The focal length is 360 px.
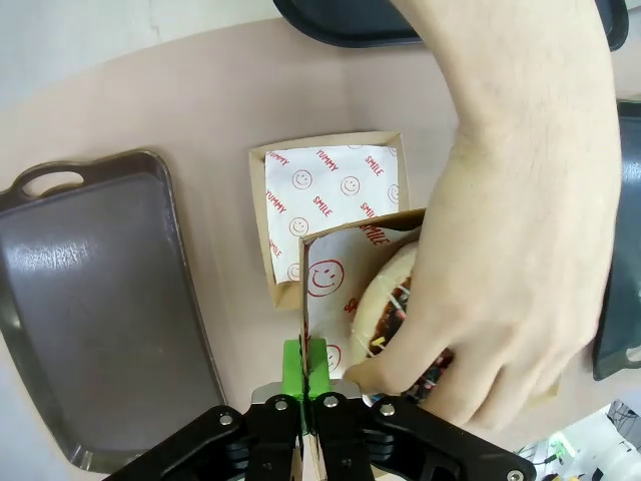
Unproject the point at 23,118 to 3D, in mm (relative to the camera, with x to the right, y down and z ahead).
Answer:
(-321, -143, 291)

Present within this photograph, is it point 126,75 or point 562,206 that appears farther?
point 126,75

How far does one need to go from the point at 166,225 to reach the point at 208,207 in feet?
0.15

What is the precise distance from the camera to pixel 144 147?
31.3cm

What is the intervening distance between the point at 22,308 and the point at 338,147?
0.41 metres

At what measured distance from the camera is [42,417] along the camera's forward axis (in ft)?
1.17

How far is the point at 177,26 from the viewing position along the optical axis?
0.951 feet

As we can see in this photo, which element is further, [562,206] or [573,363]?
[573,363]

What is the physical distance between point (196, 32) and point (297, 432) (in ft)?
1.13

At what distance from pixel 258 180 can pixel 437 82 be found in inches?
7.83

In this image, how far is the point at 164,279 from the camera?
33.7cm

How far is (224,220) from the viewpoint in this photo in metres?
0.34

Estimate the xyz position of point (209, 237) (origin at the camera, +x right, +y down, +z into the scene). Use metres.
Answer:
(-0.099, -0.009, 0.337)

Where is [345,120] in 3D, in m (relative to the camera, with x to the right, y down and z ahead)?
(0.029, -0.118, 0.322)

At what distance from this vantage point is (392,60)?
0.31 meters

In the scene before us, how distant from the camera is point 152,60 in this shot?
29.5cm

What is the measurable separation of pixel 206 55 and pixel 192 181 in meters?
0.12

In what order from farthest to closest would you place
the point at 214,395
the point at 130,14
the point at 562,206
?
the point at 214,395
the point at 130,14
the point at 562,206

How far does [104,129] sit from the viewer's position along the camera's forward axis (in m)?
0.30

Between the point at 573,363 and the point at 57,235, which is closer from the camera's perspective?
the point at 57,235

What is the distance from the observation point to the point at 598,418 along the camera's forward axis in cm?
56.6

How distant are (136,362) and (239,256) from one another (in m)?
0.17

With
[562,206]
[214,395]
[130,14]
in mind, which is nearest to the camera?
[562,206]
